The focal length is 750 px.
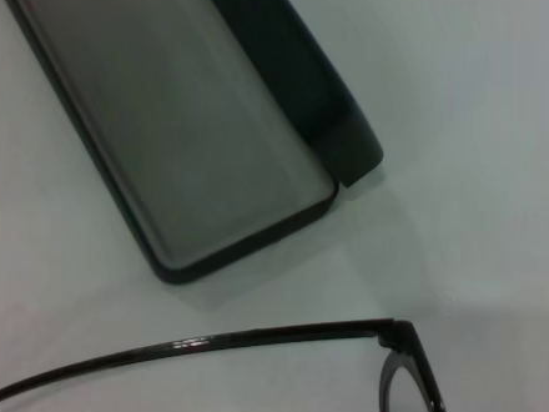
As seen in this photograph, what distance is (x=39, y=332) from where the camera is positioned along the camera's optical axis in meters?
0.245

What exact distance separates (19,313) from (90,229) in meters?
0.036

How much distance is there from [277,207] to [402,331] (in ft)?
0.196

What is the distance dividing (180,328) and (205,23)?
0.117 metres

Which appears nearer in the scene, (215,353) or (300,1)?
(215,353)

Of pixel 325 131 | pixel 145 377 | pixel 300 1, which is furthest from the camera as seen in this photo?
pixel 300 1

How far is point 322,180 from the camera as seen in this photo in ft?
0.885

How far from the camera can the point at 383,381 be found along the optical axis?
253mm

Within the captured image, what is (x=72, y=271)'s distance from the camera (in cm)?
25.4

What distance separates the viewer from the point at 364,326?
10.17 inches

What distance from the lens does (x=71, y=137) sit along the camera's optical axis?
27.4 cm

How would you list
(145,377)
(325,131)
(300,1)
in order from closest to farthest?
(325,131) < (145,377) < (300,1)

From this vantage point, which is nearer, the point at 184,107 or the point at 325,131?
the point at 325,131

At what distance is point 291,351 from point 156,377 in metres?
0.045

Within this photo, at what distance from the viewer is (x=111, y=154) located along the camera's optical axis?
264 mm

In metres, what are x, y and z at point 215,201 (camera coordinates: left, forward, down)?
(0.021, 0.262, -0.002)

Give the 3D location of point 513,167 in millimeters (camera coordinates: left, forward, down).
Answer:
(-92, 293, -15)

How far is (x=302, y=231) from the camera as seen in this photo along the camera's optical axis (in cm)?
27.1

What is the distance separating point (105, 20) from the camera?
284 millimetres

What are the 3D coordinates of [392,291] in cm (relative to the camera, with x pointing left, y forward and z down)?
(-4.1, 26.6, 3.0)

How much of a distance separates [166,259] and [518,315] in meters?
0.124

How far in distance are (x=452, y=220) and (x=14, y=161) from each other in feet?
0.523

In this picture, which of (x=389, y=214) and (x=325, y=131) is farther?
(x=389, y=214)
